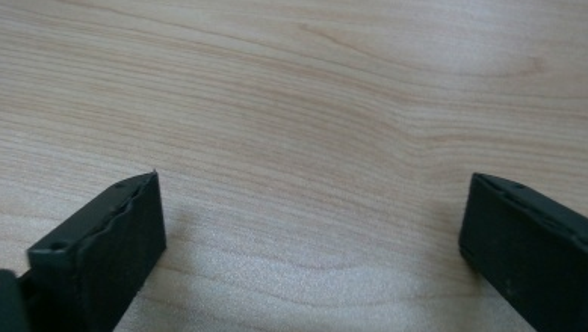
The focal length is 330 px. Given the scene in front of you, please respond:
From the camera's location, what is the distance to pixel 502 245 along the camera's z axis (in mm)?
73

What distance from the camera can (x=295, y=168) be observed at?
0.360ft

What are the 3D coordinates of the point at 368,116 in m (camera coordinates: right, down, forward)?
(0.027, -0.018, 0.120)

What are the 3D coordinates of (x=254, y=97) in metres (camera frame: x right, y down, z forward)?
(-0.015, -0.026, 0.123)

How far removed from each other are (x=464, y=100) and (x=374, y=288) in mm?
80

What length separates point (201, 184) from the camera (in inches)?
4.17

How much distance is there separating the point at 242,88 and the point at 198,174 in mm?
39

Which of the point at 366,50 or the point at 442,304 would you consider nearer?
the point at 442,304

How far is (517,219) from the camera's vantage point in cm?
6.9

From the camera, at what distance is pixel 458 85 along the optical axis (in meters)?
0.13

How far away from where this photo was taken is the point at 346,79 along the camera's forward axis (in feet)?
0.42

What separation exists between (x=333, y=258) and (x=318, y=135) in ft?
0.14

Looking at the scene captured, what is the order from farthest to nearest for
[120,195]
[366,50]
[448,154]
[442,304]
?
[366,50]
[448,154]
[442,304]
[120,195]

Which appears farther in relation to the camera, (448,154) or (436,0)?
(436,0)

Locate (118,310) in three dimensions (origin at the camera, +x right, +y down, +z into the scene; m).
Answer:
(-0.035, 0.029, 0.065)

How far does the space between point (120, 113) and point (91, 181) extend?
2.8 centimetres

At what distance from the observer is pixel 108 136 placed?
113mm

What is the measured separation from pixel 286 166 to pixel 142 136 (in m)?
0.05

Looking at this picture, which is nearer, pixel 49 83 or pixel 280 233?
pixel 280 233

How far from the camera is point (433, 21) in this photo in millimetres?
146

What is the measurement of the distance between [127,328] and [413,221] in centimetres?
8.7

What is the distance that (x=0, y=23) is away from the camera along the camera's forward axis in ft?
0.45

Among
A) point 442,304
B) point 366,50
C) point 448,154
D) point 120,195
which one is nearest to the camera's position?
point 120,195
